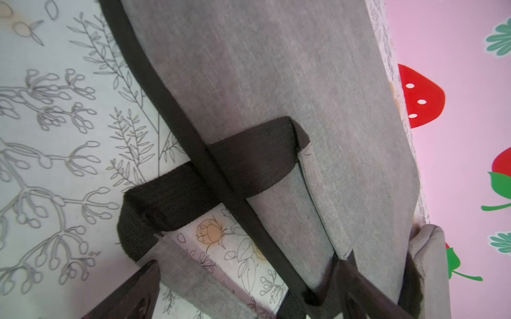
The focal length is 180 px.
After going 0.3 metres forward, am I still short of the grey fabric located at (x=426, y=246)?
no
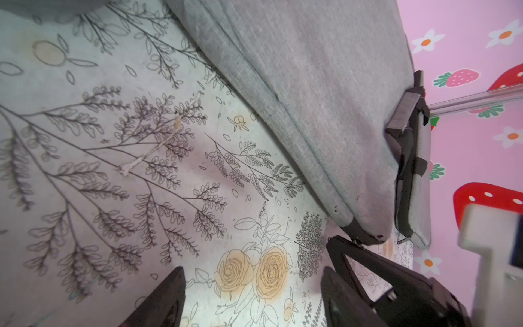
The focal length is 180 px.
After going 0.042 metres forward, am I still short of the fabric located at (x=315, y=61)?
yes
